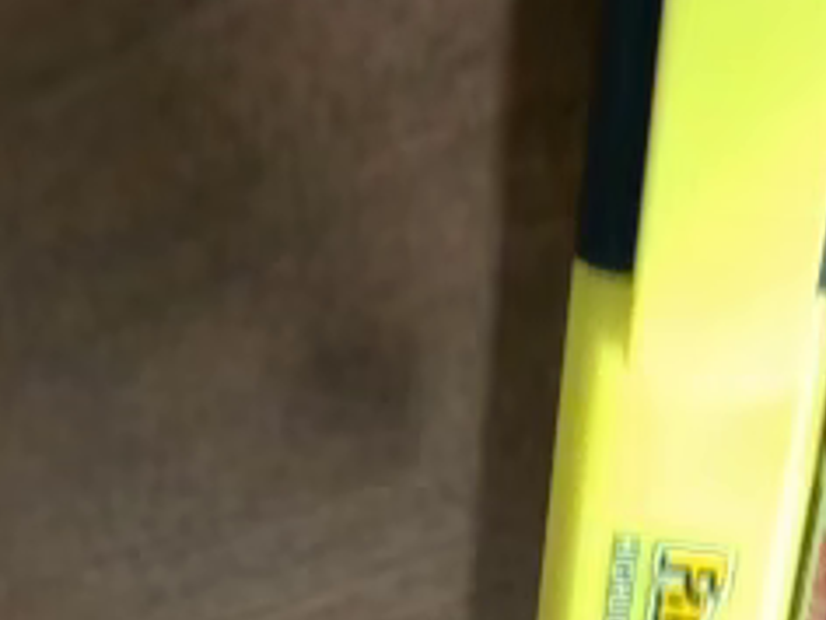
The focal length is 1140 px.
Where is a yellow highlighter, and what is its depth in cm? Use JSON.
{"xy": [740, 82], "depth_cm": 9.2}
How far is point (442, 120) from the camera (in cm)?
11.3
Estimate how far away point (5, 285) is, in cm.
12.8
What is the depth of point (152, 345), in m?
0.127
